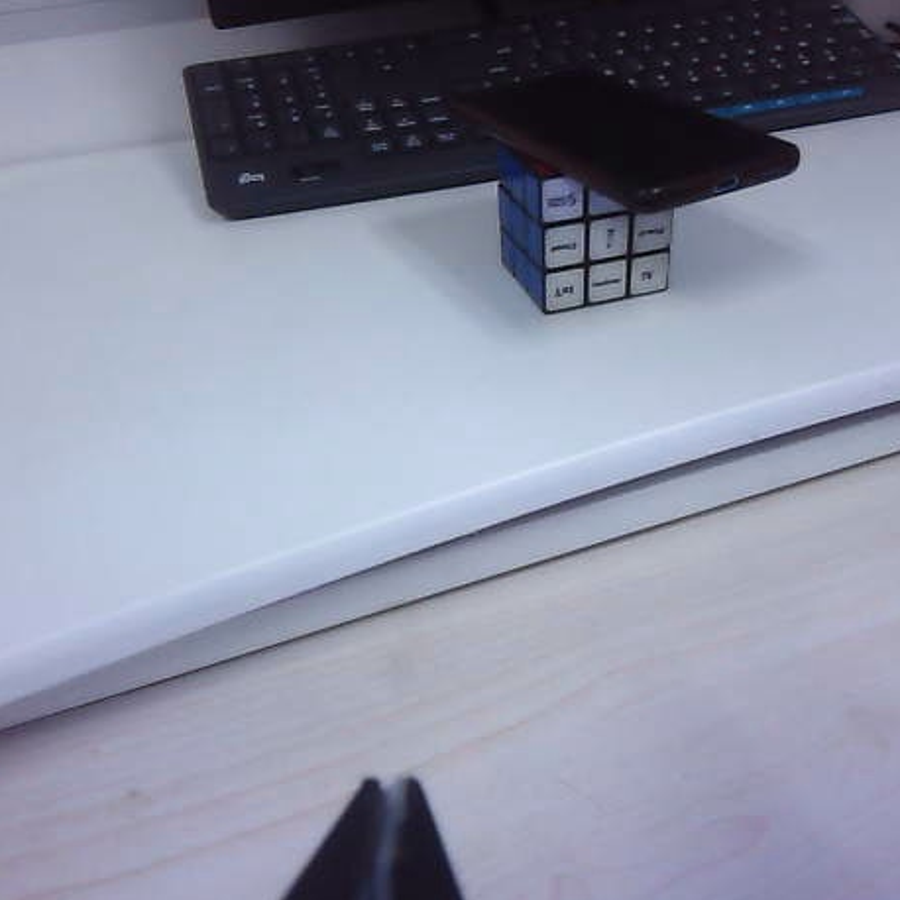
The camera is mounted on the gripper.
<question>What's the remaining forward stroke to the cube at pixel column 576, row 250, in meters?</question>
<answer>0.288 m.</answer>
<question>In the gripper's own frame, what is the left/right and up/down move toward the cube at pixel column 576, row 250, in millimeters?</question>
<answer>Right: 45 mm, down: 28 mm.</answer>
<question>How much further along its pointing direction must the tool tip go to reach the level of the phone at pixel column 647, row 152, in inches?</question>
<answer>10.9 in.</answer>
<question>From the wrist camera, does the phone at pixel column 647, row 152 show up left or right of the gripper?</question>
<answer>Right.</answer>
